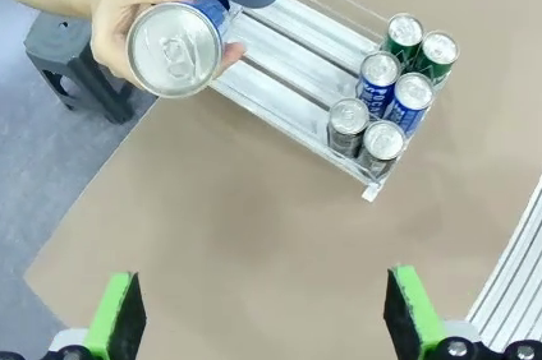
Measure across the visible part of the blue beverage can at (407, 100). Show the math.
Physical size ≈ 4.6 cm
Edges: (393, 92), (424, 110)
Size in the image = √((424 − 393)² + (110 − 92)²) = 36 px
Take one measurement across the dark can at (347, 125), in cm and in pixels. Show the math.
Physical size ≈ 4.6 cm
Edges: (329, 120), (363, 131)
Size in the image = √((363 − 329)² + (131 − 120)²) = 36 px
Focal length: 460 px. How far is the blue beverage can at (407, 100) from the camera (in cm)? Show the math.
Distance from the camera = focal length × physical size ÷ size in the image = 460 × 4.6 ÷ 36 = 58.8 cm
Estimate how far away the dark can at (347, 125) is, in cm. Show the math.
Distance from the camera = focal length × physical size ÷ size in the image = 460 × 4.6 ÷ 36 = 58.8 cm
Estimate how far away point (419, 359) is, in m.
0.102
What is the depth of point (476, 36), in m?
0.740
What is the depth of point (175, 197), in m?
0.697
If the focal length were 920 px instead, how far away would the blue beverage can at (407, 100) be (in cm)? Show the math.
Distance from the camera = focal length × physical size ÷ size in the image = 920 × 4.6 ÷ 36 = 117.6 cm
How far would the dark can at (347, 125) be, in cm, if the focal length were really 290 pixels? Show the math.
Distance from the camera = focal length × physical size ÷ size in the image = 290 × 4.6 ÷ 36 = 37.1 cm
